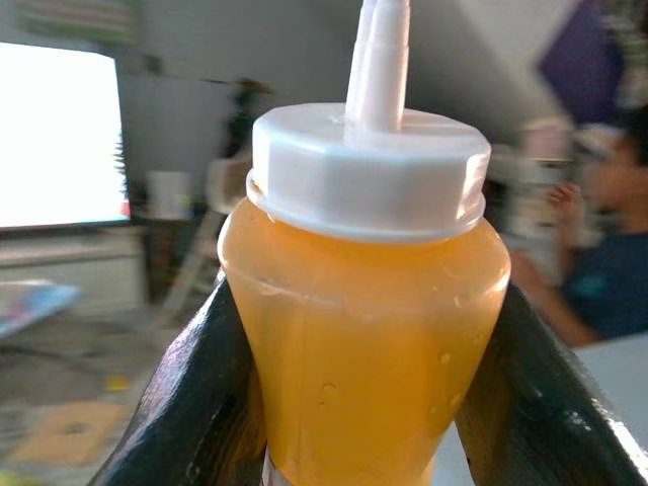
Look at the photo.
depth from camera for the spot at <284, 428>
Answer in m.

0.065 m

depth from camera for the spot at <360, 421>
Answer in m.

0.062 m

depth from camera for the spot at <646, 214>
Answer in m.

0.852 m

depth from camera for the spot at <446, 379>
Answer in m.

0.060 m

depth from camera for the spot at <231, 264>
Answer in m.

0.061 m

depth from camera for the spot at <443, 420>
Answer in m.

0.066 m

